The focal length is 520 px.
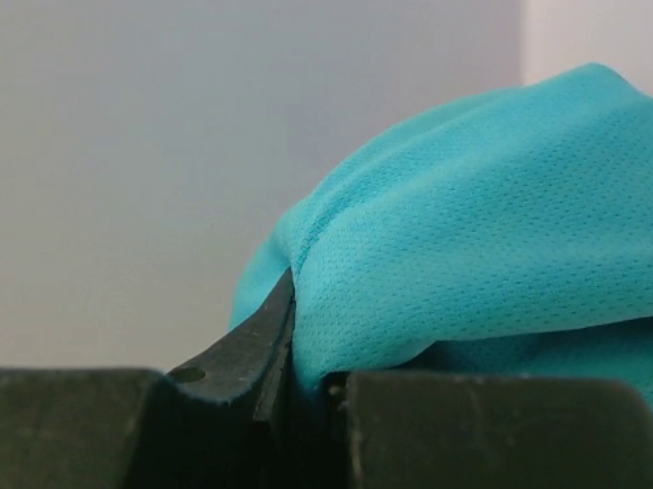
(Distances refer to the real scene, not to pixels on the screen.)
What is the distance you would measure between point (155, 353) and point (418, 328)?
374 millimetres

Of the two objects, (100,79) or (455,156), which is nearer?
(455,156)

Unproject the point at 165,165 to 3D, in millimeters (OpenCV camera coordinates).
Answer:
(-97, -48, 313)

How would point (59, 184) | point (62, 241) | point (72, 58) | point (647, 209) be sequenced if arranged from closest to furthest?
point (647, 209) → point (72, 58) → point (59, 184) → point (62, 241)

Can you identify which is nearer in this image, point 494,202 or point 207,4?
point 494,202

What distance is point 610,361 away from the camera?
100 mm

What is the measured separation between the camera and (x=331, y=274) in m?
0.090

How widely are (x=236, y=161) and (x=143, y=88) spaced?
76 mm

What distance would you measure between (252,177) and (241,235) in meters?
0.049

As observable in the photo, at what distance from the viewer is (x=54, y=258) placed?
12.67 inches

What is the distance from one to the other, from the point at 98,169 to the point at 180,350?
182 millimetres

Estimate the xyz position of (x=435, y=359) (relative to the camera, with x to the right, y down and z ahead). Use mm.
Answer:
(20, 21, 94)

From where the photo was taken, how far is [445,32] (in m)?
0.335

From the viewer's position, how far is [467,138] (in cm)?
10.0

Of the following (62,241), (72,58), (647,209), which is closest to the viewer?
(647,209)

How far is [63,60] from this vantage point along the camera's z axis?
0.252 m

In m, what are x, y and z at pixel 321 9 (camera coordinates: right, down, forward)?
(-0.003, -0.135, 0.289)

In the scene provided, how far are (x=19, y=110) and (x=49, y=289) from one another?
0.125m

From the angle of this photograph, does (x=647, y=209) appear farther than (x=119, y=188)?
No

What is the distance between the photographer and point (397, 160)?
0.103 m

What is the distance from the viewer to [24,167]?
0.278m

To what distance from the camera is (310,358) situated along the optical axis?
0.281ft

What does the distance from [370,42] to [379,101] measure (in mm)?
45
